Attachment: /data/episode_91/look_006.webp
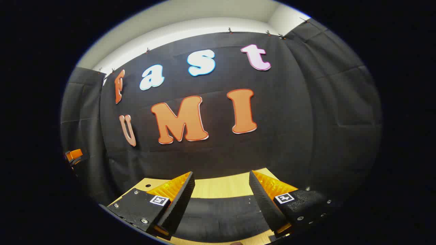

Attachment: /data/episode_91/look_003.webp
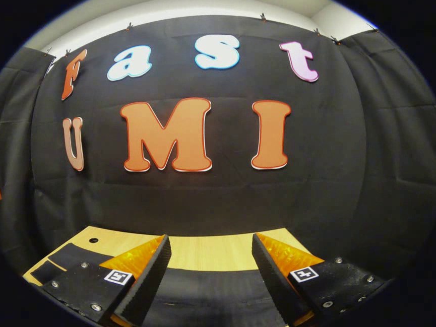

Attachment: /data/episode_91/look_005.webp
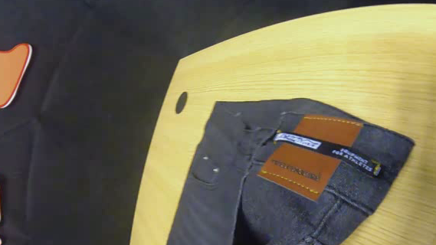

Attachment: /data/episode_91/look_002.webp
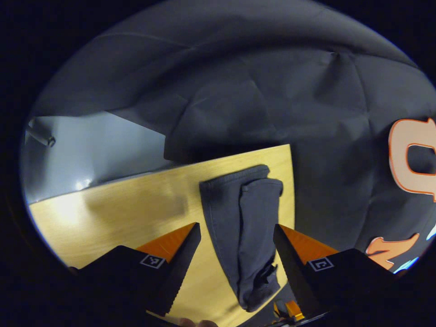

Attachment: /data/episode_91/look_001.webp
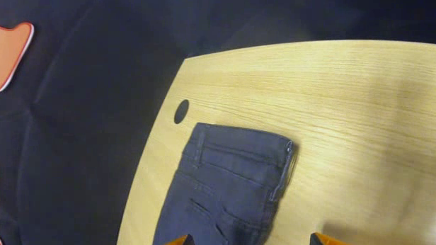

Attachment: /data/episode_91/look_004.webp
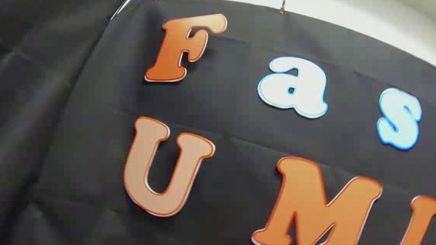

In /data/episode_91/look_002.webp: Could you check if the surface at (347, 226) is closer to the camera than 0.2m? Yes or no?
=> No
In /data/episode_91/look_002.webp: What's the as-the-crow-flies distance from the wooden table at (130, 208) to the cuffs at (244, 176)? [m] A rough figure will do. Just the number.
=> 0.22
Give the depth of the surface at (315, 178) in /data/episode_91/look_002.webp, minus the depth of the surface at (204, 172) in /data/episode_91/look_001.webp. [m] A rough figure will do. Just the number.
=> 0.20
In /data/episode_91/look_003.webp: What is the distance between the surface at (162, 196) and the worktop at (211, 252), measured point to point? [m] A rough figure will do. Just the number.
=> 0.34
